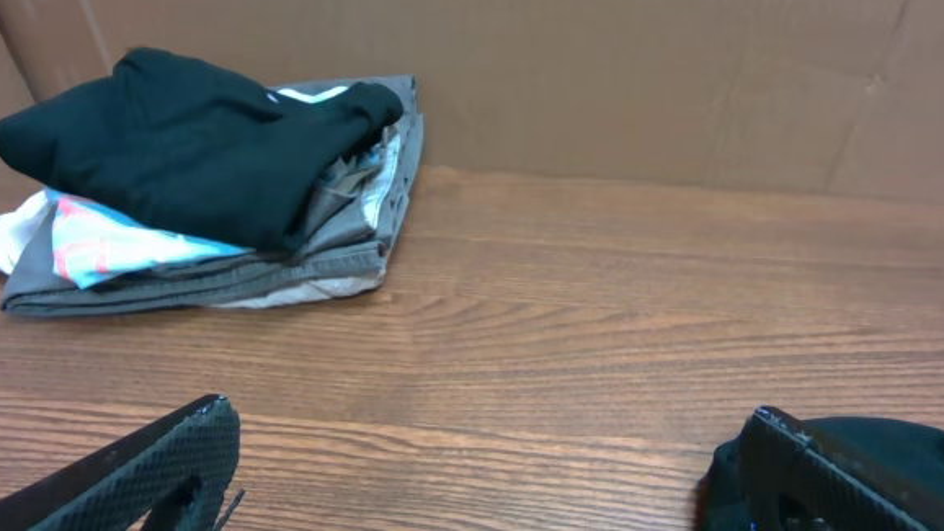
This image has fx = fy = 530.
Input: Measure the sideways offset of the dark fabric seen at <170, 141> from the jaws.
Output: 22.6cm left
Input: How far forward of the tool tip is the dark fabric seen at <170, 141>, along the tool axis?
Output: 29.0cm
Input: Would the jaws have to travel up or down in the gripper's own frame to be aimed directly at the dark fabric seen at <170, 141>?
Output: down
